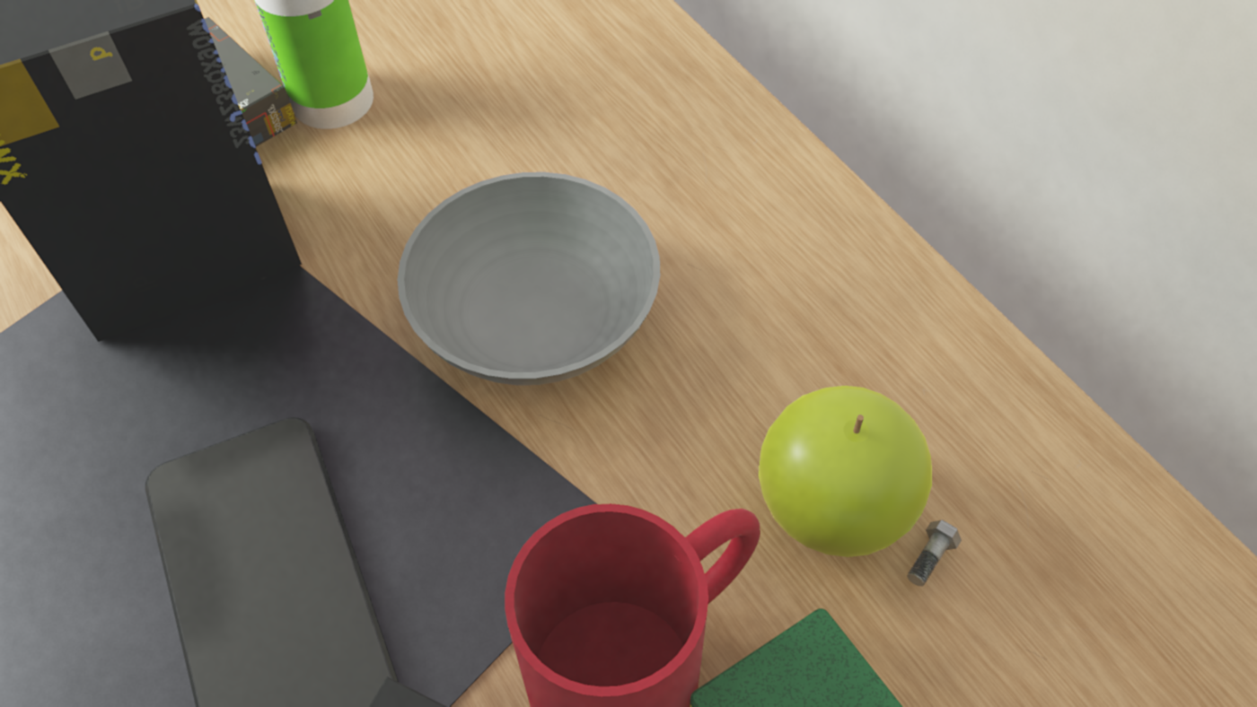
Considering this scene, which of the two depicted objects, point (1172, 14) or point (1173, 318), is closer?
point (1172, 14)

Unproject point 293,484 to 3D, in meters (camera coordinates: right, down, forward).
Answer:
(-0.143, 0.056, 0.486)

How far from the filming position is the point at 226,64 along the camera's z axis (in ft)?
1.994

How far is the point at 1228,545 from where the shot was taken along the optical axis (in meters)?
0.476

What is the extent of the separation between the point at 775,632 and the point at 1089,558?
0.447 feet

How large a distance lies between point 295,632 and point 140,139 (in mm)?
209

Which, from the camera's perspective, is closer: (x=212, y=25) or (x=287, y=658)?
(x=287, y=658)

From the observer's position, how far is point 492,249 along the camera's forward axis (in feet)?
1.832

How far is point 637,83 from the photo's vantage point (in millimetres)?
635

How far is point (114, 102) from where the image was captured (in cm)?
44.7

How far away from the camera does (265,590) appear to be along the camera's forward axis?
0.459 meters

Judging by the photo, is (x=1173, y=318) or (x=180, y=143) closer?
(x=180, y=143)

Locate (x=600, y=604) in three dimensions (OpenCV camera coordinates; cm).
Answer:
(-1.1, 10.1, 46.0)

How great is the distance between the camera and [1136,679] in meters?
0.444

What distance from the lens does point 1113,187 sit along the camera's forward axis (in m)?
0.605

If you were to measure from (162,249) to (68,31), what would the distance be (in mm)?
116

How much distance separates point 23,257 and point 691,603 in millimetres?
390
